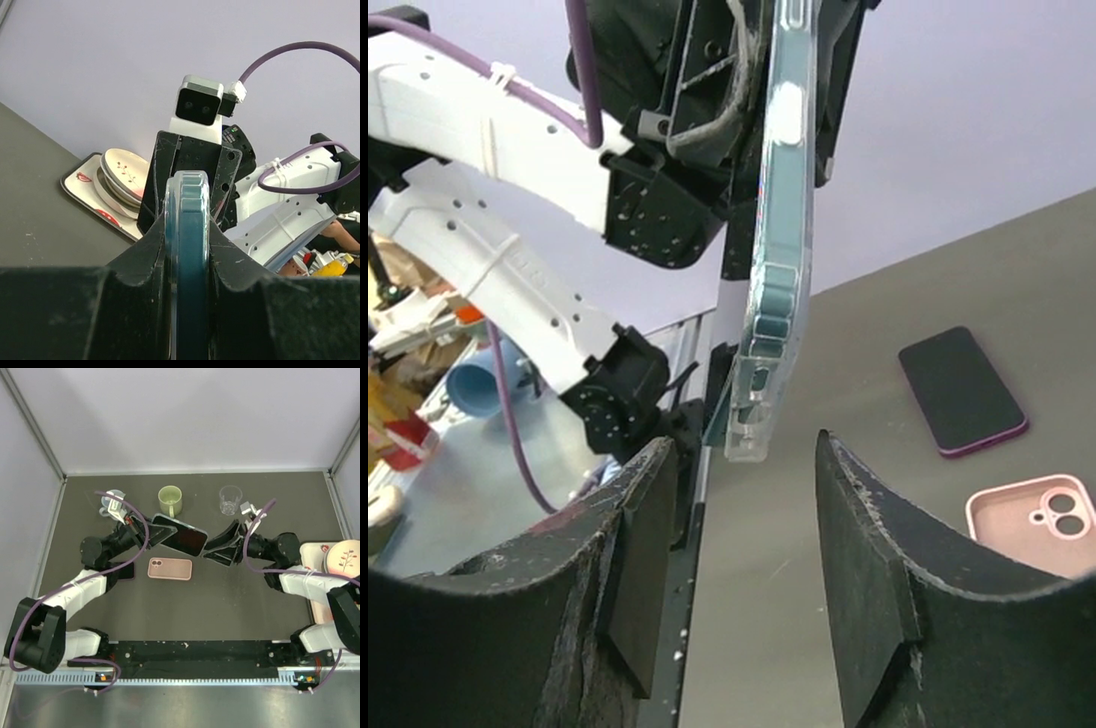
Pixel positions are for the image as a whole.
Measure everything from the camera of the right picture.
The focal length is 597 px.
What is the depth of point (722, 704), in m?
0.380
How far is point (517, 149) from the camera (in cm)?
35.4
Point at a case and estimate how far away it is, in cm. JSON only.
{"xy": [766, 411], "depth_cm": 13.1}
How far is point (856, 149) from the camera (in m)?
0.695
